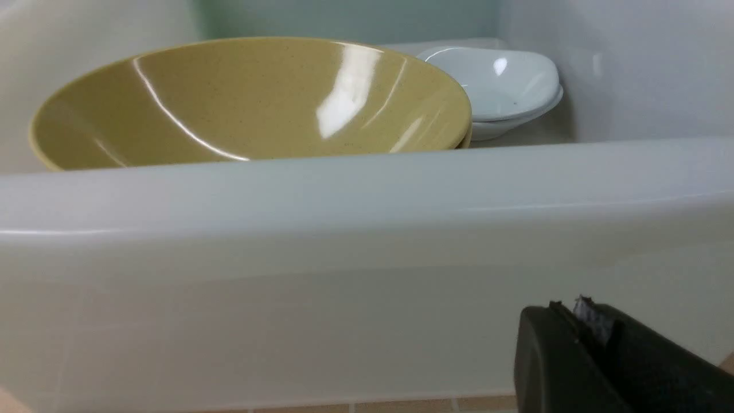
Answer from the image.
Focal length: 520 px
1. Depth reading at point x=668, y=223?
around 13.7 cm
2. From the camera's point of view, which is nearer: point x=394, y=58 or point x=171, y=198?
point x=171, y=198
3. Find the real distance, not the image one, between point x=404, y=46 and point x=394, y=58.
around 27.3 cm
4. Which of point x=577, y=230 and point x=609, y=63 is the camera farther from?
point x=609, y=63
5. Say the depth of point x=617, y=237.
around 13.9 cm
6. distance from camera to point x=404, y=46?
around 59.8 cm
